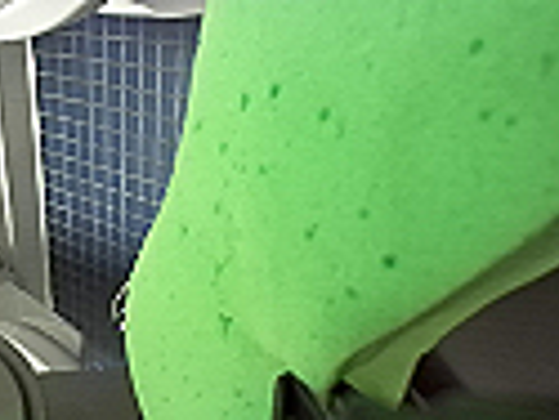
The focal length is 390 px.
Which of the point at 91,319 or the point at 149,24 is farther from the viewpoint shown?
the point at 91,319

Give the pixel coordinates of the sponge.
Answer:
[355,194]

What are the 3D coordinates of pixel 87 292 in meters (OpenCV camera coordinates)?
(-0.595, 0.257, 1.152)

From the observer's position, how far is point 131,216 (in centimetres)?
98.7

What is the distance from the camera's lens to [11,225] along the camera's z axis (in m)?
1.053

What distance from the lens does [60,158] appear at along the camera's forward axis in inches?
40.66

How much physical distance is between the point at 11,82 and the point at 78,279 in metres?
0.589

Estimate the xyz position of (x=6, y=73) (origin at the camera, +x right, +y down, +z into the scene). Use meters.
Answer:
(-0.705, -0.354, 0.943)

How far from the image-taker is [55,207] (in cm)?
110.1

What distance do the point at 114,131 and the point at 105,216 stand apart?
0.802 ft

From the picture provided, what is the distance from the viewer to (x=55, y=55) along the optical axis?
0.930 metres

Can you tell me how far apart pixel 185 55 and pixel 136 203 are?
388mm

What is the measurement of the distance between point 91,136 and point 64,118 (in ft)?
0.330

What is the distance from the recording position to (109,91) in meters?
0.898

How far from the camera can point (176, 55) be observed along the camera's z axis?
2.628 feet

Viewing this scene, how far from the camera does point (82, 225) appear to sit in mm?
1074

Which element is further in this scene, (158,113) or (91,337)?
(91,337)
